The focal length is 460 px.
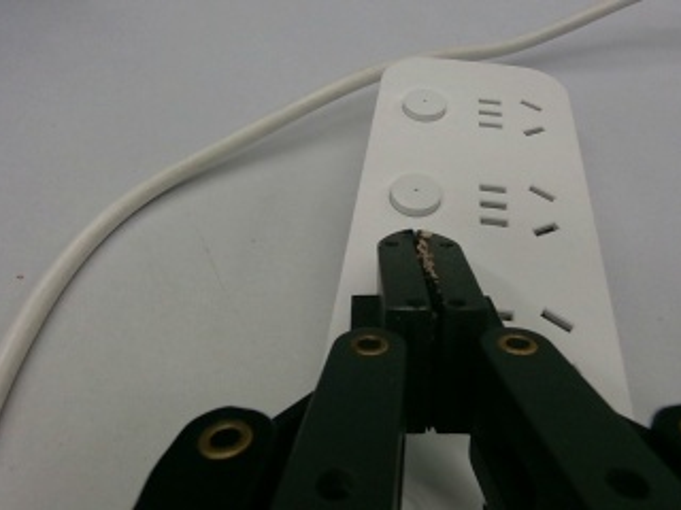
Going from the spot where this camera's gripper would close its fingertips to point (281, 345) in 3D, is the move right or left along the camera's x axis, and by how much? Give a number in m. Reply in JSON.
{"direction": "left", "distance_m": 0.034}

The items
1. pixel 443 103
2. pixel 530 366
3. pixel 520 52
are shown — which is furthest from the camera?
pixel 520 52

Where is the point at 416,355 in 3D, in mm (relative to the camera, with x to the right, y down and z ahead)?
(13, 17, 77)

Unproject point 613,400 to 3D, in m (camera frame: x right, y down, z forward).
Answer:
(0.055, 0.029, 0.088)

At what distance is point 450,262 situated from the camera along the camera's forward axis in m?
0.088

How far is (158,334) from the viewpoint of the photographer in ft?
0.455

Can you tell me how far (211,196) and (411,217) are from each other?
8.3 centimetres

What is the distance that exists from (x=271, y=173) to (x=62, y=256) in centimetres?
7.5

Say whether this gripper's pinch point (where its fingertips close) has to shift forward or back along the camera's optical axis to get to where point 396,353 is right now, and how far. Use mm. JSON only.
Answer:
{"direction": "back", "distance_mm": 43}

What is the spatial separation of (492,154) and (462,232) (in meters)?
0.034

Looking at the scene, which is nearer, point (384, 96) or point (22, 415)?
point (22, 415)

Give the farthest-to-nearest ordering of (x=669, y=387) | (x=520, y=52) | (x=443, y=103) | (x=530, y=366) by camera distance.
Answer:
(x=520, y=52)
(x=443, y=103)
(x=669, y=387)
(x=530, y=366)

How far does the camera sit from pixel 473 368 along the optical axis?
74 millimetres

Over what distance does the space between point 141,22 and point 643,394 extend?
28.7 centimetres

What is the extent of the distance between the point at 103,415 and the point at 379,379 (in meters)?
0.094

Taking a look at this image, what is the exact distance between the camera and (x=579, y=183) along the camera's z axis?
5.11 inches

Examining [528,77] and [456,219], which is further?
[528,77]

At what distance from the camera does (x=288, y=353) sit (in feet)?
0.437

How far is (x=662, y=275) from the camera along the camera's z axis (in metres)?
0.146

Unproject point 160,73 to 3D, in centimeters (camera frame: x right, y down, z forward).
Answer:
(-8.5, -8.7, 22.5)

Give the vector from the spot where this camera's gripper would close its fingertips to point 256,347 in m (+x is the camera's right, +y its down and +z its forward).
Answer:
(-0.041, 0.020, 0.024)

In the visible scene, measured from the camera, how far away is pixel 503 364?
65mm

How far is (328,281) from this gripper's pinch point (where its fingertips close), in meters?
0.042

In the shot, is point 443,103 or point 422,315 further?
point 443,103

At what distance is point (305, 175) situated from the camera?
0.586 feet

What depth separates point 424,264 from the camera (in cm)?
9.0

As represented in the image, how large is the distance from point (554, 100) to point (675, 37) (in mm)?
157
